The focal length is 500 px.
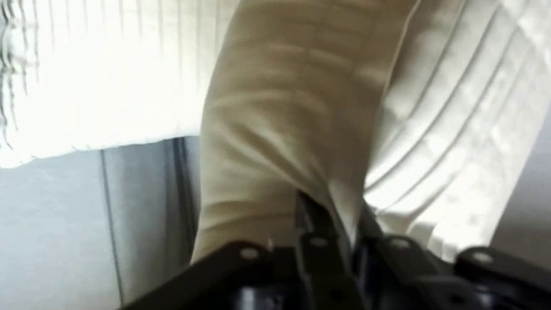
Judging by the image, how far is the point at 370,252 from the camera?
5.42 inches

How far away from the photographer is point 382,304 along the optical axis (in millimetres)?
125

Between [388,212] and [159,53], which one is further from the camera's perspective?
[159,53]

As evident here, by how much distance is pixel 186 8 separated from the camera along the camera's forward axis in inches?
12.17

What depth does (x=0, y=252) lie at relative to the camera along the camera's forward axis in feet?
1.627

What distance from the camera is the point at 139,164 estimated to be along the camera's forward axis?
0.471m

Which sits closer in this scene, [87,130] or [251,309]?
[251,309]

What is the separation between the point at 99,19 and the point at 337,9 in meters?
0.199

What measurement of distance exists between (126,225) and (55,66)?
7.49 inches

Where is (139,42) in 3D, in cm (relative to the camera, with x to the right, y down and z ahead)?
(-8.8, -7.3, 31.8)

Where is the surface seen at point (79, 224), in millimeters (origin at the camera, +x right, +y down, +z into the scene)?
(-192, 68, 468)

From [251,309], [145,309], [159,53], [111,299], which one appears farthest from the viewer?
[111,299]

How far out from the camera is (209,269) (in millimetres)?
111

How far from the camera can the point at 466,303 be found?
0.324 feet

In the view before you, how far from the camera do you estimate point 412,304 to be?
111 millimetres

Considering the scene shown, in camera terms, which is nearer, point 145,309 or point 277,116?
point 145,309

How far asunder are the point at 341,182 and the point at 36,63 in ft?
0.871

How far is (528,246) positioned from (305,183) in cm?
30.6

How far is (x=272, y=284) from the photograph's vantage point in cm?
11.7

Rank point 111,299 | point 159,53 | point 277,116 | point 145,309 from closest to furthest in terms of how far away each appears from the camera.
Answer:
1. point 145,309
2. point 277,116
3. point 159,53
4. point 111,299

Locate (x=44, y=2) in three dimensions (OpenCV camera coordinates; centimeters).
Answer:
(-14.5, -9.6, 30.6)

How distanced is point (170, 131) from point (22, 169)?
0.197 metres

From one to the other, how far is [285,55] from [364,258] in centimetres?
6.7
